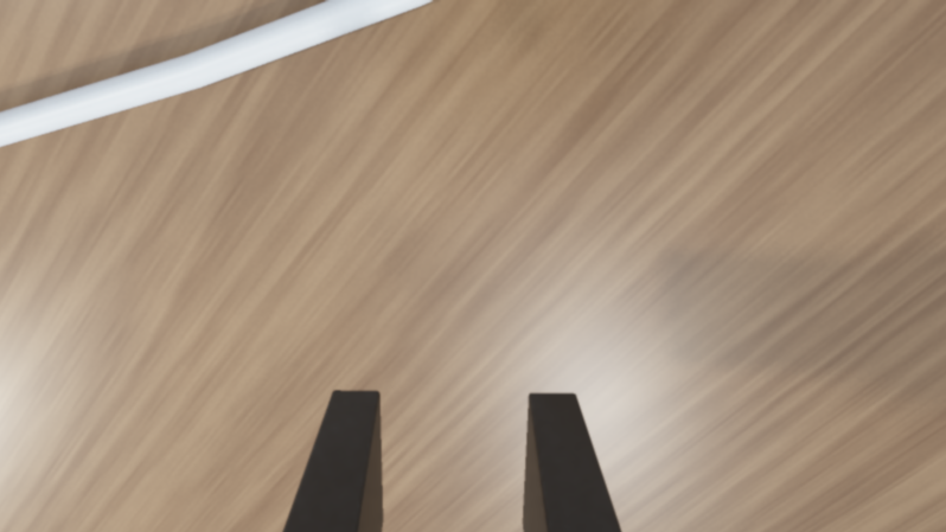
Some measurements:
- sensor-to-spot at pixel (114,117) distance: 6.9 in.
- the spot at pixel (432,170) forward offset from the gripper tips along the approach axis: 2.2 in.
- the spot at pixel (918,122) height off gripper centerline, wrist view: 1.6 in up.
